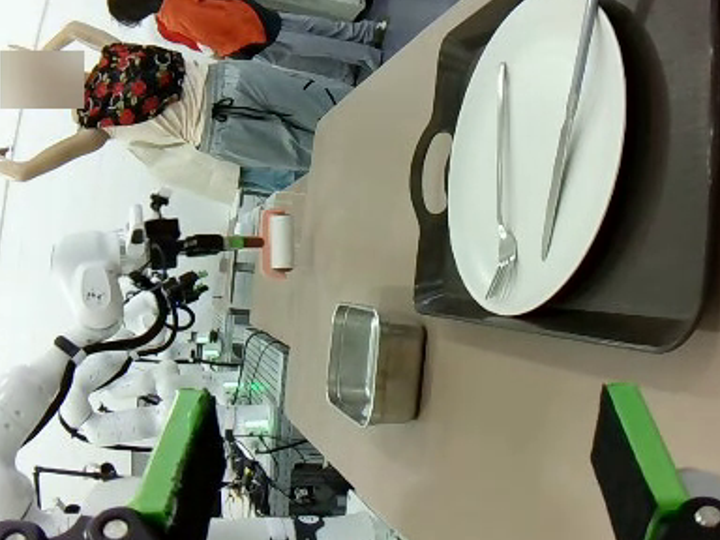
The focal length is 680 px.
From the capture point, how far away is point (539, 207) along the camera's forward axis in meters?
0.496

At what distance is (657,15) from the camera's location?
388 millimetres

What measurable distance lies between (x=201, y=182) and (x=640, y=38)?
10.011ft

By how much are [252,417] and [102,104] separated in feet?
3.803

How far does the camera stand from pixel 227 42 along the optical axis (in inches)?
159.67

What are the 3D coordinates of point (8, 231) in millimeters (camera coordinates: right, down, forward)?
(-2530, -236, 4441)

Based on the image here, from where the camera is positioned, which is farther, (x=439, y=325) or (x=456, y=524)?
(x=439, y=325)

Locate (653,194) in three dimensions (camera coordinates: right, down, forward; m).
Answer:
(0.178, -0.045, 0.386)

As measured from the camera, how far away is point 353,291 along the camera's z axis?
3.172 ft

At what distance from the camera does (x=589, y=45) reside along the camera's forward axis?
1.428 feet

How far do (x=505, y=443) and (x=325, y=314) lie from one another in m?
0.599

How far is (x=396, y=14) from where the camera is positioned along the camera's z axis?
375.1 cm

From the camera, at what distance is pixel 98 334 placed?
1.113 m

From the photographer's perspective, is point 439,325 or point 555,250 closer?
point 555,250

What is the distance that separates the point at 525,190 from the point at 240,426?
194.5cm

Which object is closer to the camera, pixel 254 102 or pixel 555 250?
pixel 555 250

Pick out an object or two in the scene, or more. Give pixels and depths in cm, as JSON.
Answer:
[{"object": "tray", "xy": [664, 98], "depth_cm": 37.9}]

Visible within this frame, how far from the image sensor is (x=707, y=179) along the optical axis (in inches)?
12.52
